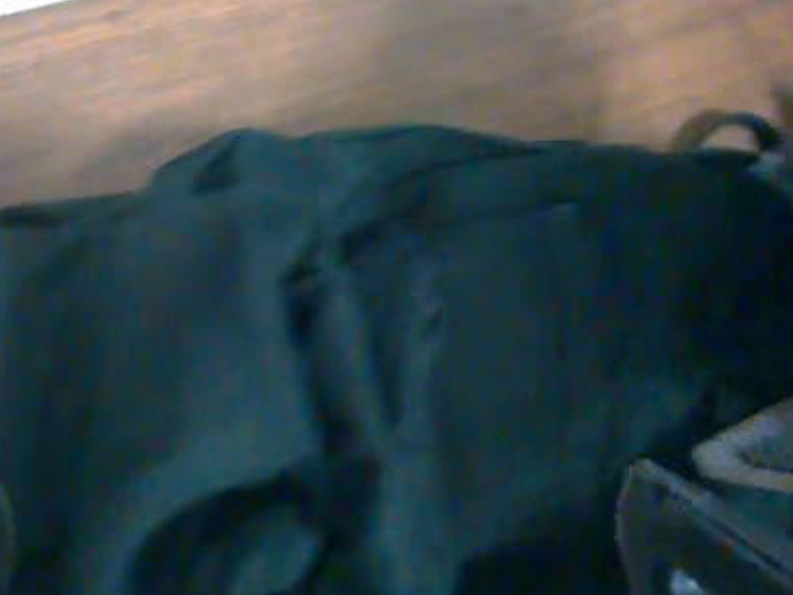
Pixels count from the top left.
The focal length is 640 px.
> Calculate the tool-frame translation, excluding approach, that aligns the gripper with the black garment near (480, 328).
Right: 0.067 metres, then down: 0.064 metres
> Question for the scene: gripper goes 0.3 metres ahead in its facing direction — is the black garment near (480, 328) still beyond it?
No
